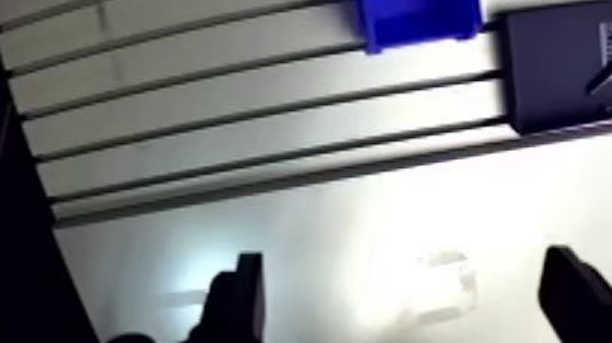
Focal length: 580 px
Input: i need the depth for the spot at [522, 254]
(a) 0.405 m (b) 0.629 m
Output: (b)
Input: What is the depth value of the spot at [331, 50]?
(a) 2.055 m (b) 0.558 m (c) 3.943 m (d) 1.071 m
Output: (b)
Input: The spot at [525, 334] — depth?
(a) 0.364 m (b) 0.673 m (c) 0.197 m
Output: (b)
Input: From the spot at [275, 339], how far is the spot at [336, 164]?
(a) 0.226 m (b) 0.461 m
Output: (a)
